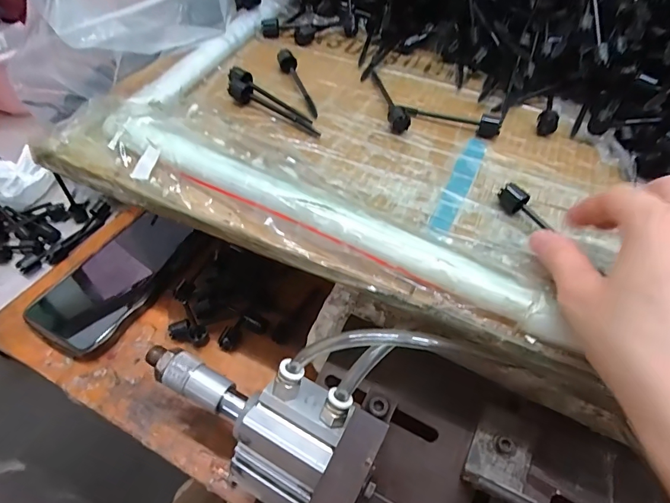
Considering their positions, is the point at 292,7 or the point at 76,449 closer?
the point at 292,7

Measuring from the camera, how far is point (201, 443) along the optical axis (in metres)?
0.305

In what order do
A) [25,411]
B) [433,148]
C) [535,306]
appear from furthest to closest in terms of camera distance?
[25,411], [433,148], [535,306]

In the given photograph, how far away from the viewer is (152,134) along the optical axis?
0.286 meters

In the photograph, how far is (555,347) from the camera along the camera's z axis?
208mm

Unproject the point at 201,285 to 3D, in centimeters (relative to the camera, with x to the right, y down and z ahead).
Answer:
(-12.0, 3.0, 37.4)

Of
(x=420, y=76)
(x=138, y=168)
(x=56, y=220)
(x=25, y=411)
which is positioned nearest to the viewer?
(x=138, y=168)

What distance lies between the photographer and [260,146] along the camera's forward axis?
0.992 feet

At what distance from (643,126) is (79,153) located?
1.375 feet

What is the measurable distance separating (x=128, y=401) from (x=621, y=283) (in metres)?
0.330

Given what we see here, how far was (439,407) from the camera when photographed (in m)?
0.276

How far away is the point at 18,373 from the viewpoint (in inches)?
41.82

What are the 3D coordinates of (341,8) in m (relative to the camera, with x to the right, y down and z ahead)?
(0.006, -0.254, 0.434)

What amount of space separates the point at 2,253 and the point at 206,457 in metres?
0.283

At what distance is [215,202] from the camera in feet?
0.874

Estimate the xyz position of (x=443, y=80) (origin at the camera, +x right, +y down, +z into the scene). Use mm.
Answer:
(98, -154, 377)

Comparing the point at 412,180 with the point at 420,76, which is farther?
the point at 420,76

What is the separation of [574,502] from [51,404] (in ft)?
4.038

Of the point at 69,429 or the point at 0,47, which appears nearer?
the point at 0,47

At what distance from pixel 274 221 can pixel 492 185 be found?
154 millimetres

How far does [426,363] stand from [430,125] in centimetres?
18.5

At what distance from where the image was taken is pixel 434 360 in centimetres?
28.2

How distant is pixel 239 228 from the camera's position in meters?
0.261
